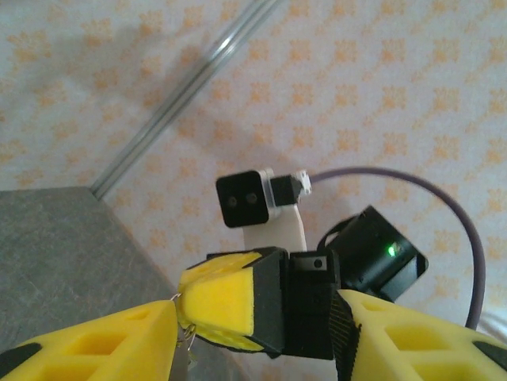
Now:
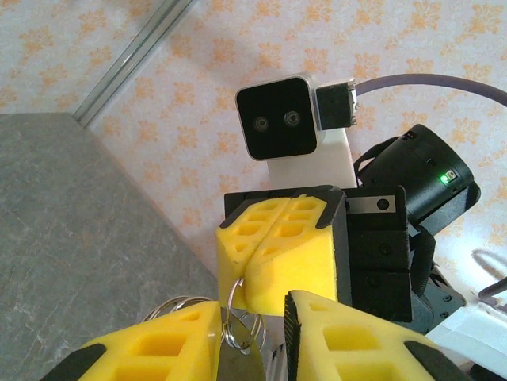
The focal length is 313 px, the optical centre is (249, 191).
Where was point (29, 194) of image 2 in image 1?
[43, 260]
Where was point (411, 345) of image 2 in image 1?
on the gripper
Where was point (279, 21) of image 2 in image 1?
[269, 105]
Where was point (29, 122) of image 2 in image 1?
[51, 196]
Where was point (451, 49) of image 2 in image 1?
[421, 124]
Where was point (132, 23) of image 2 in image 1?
[145, 111]
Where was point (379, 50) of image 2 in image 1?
[357, 126]
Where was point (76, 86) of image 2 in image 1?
[94, 164]
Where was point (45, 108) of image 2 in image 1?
[66, 183]
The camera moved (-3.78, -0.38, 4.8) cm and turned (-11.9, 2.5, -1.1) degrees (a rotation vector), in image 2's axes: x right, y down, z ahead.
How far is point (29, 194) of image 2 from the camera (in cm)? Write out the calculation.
Same point in image 1: (43, 260)
Lens distortion: small
With the camera's turn undone = (43, 260) rotated by (11.9, -2.5, 1.1) degrees = (27, 191)
Disparity in y = 191 - 194 = -3 px, too small to triangulate
Estimated depth ≈ 48.2 cm
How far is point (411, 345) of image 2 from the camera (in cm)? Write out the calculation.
Same point in image 1: it moves with the camera, so can't triangulate
Estimated depth ≈ 6.1 cm
